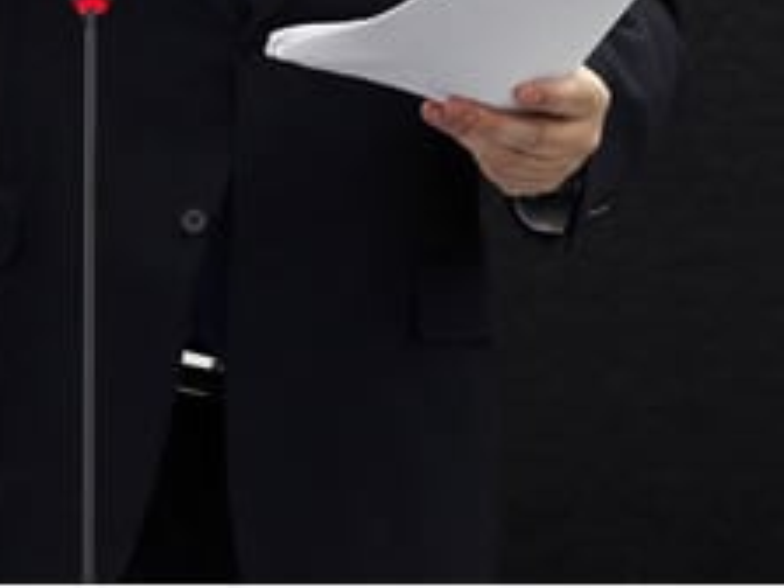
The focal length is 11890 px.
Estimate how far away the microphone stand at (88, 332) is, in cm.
599.1
